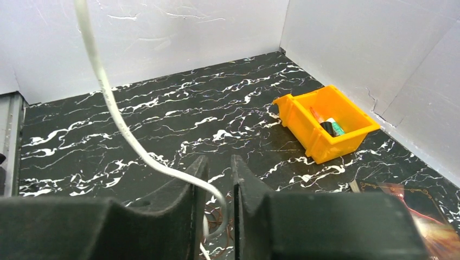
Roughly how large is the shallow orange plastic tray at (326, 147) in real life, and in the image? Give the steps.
Physical size ≈ 16.6 cm
Edges: (300, 95), (352, 151)
Size in pixels = sqrt((352 - 300)^2 + (151 - 95)^2) = 76 px
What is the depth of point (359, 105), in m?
0.602
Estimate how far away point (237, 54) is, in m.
0.729
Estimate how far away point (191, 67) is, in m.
0.670
